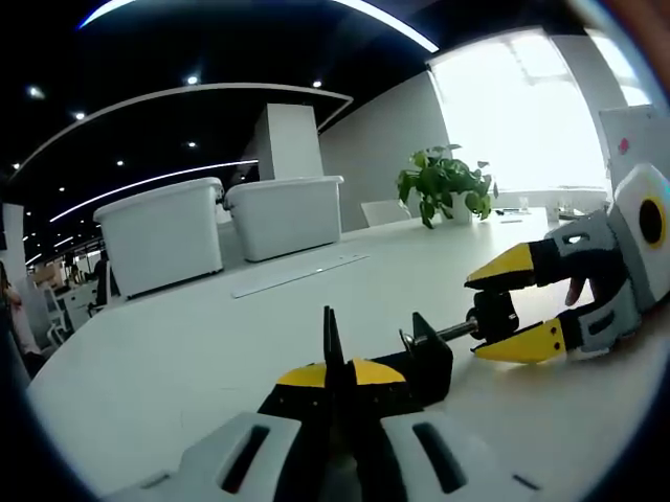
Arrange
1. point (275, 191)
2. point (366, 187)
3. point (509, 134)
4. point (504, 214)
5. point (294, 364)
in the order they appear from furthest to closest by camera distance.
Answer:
point (366, 187) > point (509, 134) > point (504, 214) > point (275, 191) > point (294, 364)

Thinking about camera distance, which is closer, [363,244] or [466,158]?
[363,244]

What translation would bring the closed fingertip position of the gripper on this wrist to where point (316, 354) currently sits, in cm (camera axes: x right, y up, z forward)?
(-1.7, -2.7, 3.5)

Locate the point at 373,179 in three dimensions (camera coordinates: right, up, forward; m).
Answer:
(0.491, 1.167, 3.277)

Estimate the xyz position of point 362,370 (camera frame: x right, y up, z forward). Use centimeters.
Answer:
(0.9, -5.0, 8.5)

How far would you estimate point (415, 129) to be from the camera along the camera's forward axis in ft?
7.846

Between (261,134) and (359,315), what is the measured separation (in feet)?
11.235

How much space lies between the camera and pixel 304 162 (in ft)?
9.419

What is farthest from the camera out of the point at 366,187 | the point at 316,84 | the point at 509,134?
the point at 366,187

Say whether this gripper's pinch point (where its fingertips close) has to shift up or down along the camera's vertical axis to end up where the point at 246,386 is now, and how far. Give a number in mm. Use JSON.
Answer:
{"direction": "down", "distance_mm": 41}

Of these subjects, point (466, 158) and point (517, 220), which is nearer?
point (517, 220)

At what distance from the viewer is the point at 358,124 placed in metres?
3.213

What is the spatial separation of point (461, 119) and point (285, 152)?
7.363 ft

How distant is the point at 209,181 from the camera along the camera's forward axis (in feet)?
1.675

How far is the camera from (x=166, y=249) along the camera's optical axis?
469mm

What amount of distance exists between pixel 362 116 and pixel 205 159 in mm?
3436

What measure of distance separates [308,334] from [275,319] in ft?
0.193

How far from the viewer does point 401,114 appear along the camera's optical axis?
248.3 cm

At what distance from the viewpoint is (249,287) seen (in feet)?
1.287

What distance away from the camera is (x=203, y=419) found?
3.41 inches

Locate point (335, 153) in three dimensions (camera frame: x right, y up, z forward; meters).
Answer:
(-0.114, 1.925, 3.898)

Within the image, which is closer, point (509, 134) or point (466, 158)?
point (509, 134)

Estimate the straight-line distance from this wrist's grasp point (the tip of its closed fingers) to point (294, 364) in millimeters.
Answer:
51

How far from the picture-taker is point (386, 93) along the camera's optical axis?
8.360 ft

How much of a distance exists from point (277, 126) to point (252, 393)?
320.5cm

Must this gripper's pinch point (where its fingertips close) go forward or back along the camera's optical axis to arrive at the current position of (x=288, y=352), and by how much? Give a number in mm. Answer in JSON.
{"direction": "forward", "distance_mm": 40}

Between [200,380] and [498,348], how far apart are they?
0.203m
